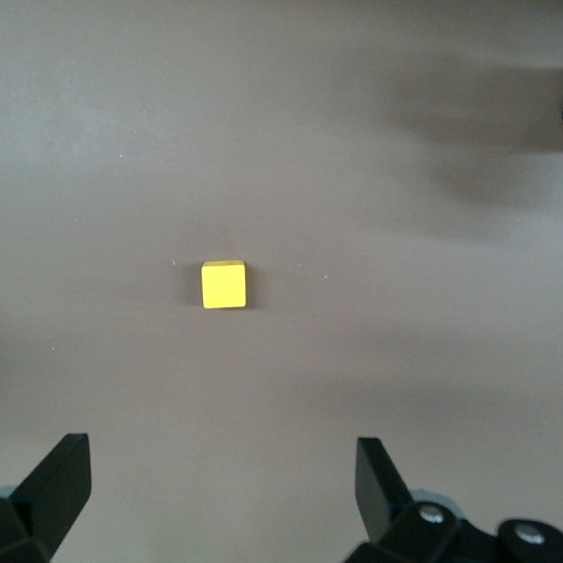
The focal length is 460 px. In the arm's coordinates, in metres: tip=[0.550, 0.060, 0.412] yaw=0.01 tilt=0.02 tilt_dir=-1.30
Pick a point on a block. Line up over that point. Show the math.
Block: at (225, 285)
Spot straight below the gripper: (243, 293)
Error right in the image ≈ -0.020 m
Error up in the image ≈ 0.009 m
Image right, in the arm's axes = (cos(yaw), sin(yaw)) = (cos(0.01), sin(0.01)) = (1.000, 0.010)
Image up, in the arm's axes = (-sin(yaw), cos(yaw)) = (-0.010, 1.000)
Move = error right × image right + error up × image up = -0.020 × (1.000, 0.010) + 0.009 × (-0.010, 1.000) = (-0.020, 0.009) m
Goal = tip + move = (0.550, 0.060) + (-0.020, 0.009) = (0.530, 0.069) m
Length of the move = √((-0.020)² + 0.009²) = 0.022 m
Lined up before moving (within 0.02 m)? 0.022 ≥ 0.02, so no
